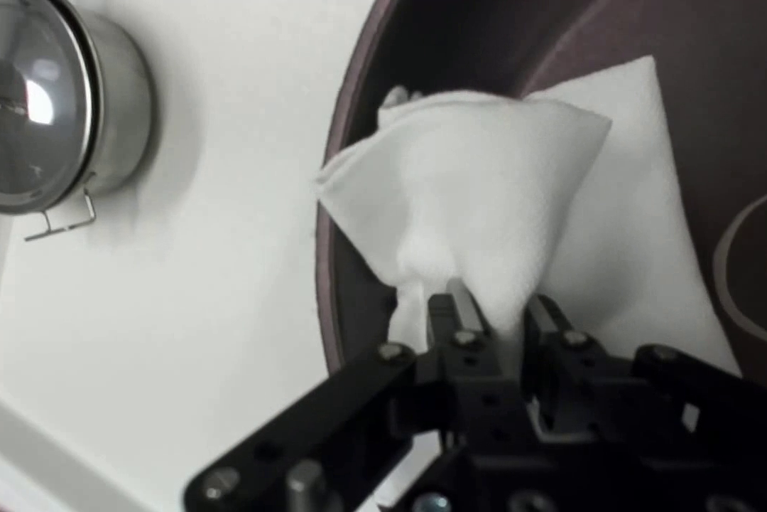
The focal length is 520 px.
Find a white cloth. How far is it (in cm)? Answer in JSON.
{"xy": [461, 196], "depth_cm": 15.1}
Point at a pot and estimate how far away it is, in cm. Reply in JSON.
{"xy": [40, 80], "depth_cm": 22.9}
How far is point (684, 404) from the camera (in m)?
0.113
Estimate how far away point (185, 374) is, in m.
0.273
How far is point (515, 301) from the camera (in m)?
0.145
